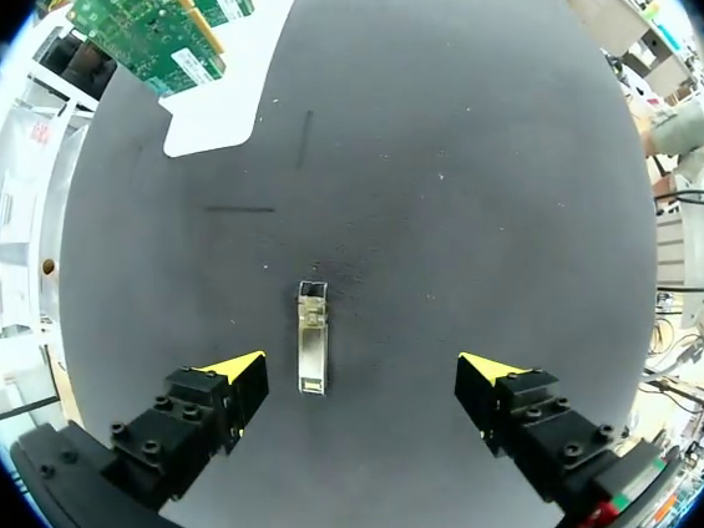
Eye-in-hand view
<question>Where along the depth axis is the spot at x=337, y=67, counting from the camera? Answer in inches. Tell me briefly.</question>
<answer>The estimated depth of the spot at x=337, y=67 from the camera is 5.8 inches.</answer>
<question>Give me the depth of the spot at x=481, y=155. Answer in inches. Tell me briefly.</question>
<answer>From the lens, the spot at x=481, y=155 is about 5.4 inches away.</answer>
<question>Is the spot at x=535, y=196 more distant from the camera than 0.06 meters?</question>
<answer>yep</answer>
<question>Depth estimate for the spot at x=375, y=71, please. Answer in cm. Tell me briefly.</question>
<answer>The spot at x=375, y=71 lies at roughly 14.4 centimeters from the camera.</answer>
